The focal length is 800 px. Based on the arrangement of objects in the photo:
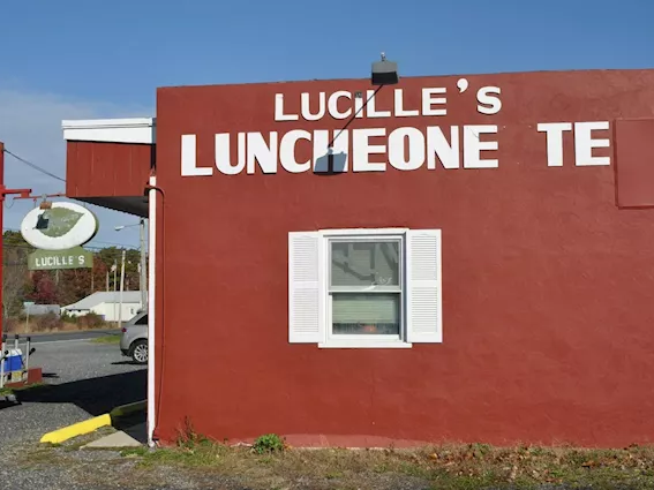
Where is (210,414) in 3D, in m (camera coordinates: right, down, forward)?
(-1.27, 1.85, 8.77)

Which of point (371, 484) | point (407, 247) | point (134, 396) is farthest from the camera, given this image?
point (134, 396)

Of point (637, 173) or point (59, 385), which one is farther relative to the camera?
point (59, 385)

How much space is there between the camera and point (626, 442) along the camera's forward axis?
8142 millimetres

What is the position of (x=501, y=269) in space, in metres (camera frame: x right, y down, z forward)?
(1.83, 0.25, 8.40)

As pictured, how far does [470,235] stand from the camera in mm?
8451

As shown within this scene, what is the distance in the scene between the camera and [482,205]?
8456mm

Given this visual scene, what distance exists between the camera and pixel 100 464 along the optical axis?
27.3 feet

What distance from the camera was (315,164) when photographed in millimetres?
8746

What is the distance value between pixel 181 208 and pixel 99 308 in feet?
241

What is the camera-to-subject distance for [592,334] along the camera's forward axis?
27.0ft

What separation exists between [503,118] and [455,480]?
12.4 ft

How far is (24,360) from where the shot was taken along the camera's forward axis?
44.4ft

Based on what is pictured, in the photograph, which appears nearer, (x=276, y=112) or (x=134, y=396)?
(x=276, y=112)

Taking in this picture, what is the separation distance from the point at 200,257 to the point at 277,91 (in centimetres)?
203

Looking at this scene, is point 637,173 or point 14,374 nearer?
point 637,173

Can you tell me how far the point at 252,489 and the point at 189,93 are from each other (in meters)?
4.40

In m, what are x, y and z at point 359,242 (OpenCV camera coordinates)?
(0.35, -0.03, 8.67)

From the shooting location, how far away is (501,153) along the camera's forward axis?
8.48m

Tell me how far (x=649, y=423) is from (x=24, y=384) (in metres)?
9.78

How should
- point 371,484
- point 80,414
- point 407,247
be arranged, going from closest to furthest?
point 371,484 < point 407,247 < point 80,414

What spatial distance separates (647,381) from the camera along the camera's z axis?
814 centimetres

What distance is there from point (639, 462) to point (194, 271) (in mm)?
4982
